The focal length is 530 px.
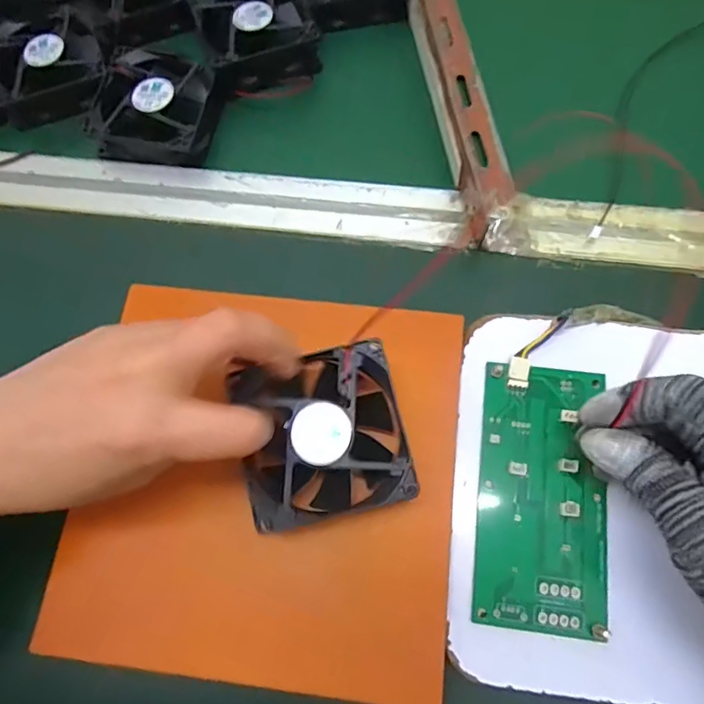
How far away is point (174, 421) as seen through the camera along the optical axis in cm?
20.1

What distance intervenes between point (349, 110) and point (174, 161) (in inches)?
6.34

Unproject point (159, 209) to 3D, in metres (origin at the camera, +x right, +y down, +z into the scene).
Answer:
(-0.134, -0.099, 0.370)

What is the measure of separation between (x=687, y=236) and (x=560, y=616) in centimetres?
24.8

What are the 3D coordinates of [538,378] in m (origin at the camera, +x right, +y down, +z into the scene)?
(0.104, 0.015, 0.296)

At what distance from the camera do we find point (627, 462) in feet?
0.778

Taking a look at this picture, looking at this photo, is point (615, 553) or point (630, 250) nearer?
point (615, 553)

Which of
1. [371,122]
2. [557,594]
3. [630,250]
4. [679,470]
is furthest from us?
[371,122]

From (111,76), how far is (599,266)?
0.359m

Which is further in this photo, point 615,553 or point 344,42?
point 344,42

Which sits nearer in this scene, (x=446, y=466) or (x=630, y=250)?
(x=446, y=466)

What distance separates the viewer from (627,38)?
0.511 meters

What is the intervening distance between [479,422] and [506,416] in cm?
1.5

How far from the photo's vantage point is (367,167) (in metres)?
0.491

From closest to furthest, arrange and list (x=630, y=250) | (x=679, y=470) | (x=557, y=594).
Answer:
(x=679, y=470), (x=557, y=594), (x=630, y=250)

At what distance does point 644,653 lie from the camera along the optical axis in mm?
256

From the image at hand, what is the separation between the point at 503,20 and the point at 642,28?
12.8 cm

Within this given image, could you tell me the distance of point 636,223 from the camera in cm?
34.8

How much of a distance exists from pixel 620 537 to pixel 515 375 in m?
0.099

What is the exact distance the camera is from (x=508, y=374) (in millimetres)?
293

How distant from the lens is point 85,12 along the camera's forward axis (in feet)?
1.331

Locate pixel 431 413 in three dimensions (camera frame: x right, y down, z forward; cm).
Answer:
(4.4, 3.4, 29.5)

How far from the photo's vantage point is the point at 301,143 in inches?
17.85
